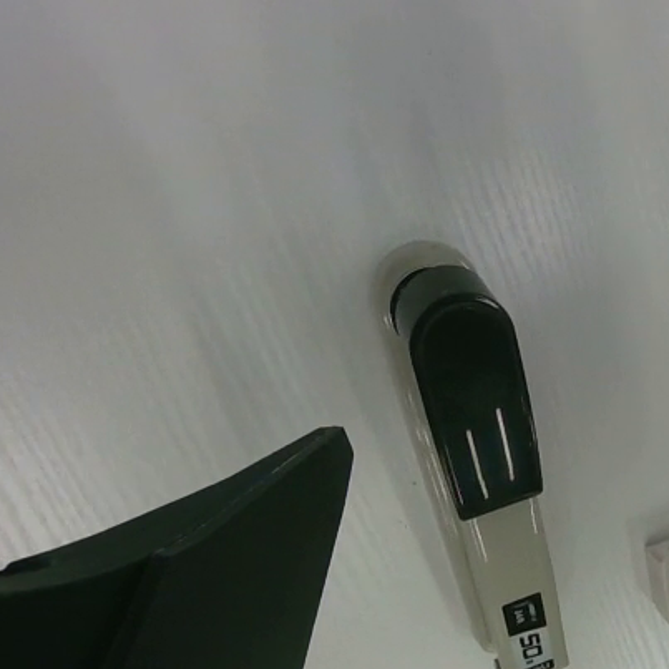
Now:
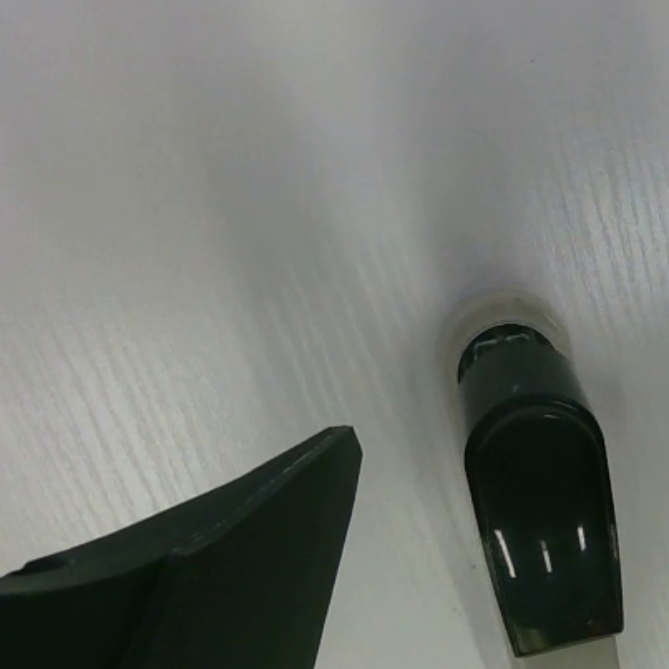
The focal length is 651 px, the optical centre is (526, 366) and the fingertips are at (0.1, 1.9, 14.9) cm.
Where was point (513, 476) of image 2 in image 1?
[450, 359]
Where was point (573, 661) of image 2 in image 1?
[506, 521]
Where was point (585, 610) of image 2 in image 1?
[512, 472]
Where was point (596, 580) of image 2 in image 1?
[519, 446]
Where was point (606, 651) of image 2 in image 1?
[532, 512]
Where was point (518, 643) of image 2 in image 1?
[460, 501]
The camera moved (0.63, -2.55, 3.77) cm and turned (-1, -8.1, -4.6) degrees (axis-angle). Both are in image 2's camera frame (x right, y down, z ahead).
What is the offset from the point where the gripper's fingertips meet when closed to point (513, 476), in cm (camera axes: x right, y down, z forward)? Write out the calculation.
Same point in image 1: (450, 359)
Lens distortion: small
With the camera's turn undone = (450, 359) rotated by (1, 8.1, 4.6) degrees = (544, 345)
Shift in y = 345 - 476 = -131 px
Pixels from centre = 345 - 366 = -21 px
Depth = (focal length * move down - pixels from centre * move ahead) / shift = (651 * (-2.55) - (-21) * 3.77) / (-131) = (-1660.05 - (-79.17)) / (-131) = -1580.88 / (-131) = 12.1 cm
Right of the camera = (x - centre x) * depth / focal length = (513 - 526) * 12.1 / 651 = -0.2 cm
Down from the camera = (y - centre y) * depth / focal length = (476 - 366) * 12.1 / 651 = 2.0 cm
From the fingertips = (right, down, depth) - fingertips = (-0.2, 2.0, 12.1) - (0.1, 1.9, 14.9) = (-0.3, 0.1, -2.8) cm
Between the fingers? no
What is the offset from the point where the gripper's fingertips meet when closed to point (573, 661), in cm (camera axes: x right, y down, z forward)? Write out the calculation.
Same point in image 1: (506, 521)
Lens distortion: small
With the camera's turn undone = (506, 521) rotated by (1, 8.1, 4.6) degrees = (586, 511)
Shift in y = 511 - 661 = -150 px
Pixels from centre = 511 - 366 = 145 px
Depth = (focal length * move down - pixels from centre * move ahead) / shift = (651 * (-2.55) - 145 * 3.77) / (-150) = (-1660.05 - 546.65) / (-150) = -2206.7 / (-150) = 14.7 cm
Right of the camera = (x - centre x) * depth / focal length = (573 - 526) * 14.7 / 651 = 1.1 cm
Down from the camera = (y - centre y) * depth / focal length = (661 - 366) * 14.7 / 651 = 6.7 cm
From the fingertips = (right, down, depth) - fingertips = (1.1, 6.7, 14.7) - (0.1, 1.9, 14.9) = (1.0, 4.8, -0.2) cm
Between the fingers? no
